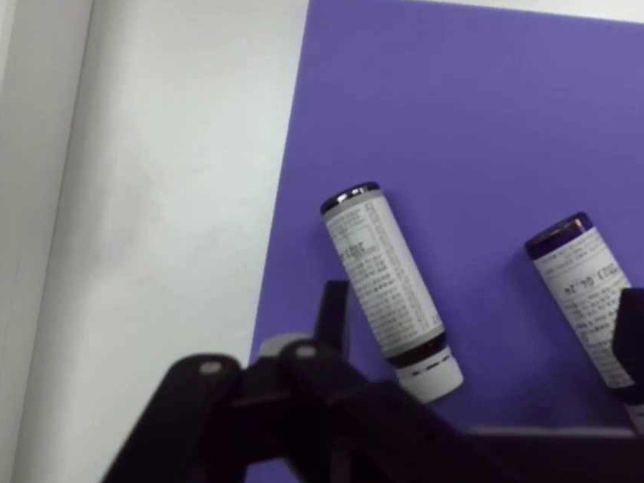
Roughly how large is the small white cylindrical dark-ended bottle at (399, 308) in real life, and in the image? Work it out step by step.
True span ≈ 7.9 cm
Endpoints: (345, 189), (439, 396)
Span in pixels = √((439 - 345)² + (396 - 189)²) = 227 px
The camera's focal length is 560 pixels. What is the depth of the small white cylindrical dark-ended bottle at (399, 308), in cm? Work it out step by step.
Depth = focal length × true span / span in pixels = 560 × 7.9 / 227 = 19.5 cm
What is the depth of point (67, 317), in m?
0.233
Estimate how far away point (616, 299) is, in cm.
18.0
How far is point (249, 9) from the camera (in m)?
0.226
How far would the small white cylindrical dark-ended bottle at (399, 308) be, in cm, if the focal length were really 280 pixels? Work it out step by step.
Depth = focal length × true span / span in pixels = 280 × 7.9 / 227 = 9.7 cm
